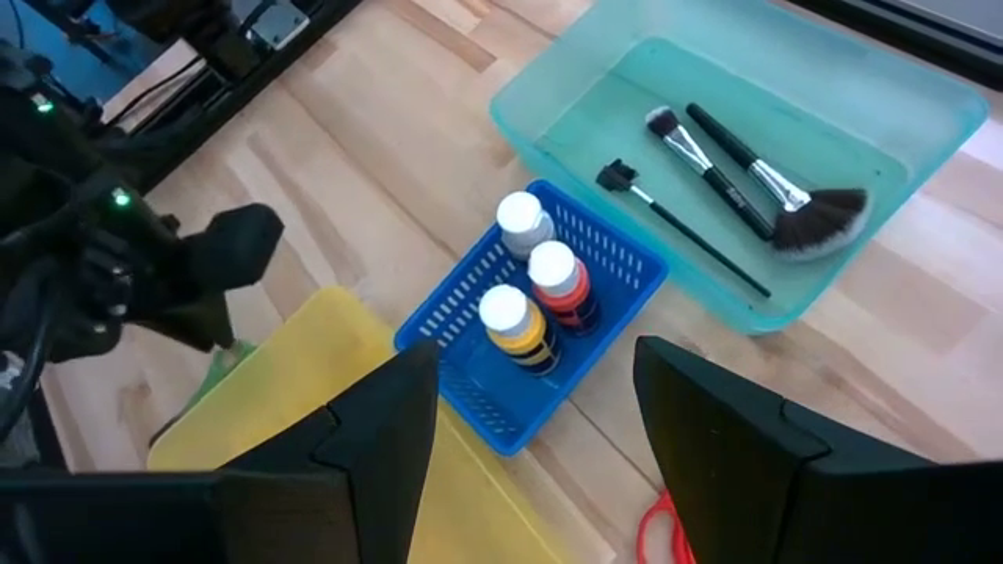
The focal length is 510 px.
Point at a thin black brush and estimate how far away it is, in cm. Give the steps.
Pixel: (663, 122)
Endpoints: (651, 111), (771, 230)
Size in the image = √((771 − 651)² + (230 − 111)²) = 169 px
True size ≈ 13.1 cm
Depth = focal length × true size ÷ size in the image = 510 × 13.1 ÷ 169 = 39.5 cm
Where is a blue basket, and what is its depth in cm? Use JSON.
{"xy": [506, 401], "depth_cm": 36.0}
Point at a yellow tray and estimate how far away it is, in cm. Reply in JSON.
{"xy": [478, 527], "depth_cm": 33.8}
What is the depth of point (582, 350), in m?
0.353
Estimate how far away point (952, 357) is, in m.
0.300
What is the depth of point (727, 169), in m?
0.380
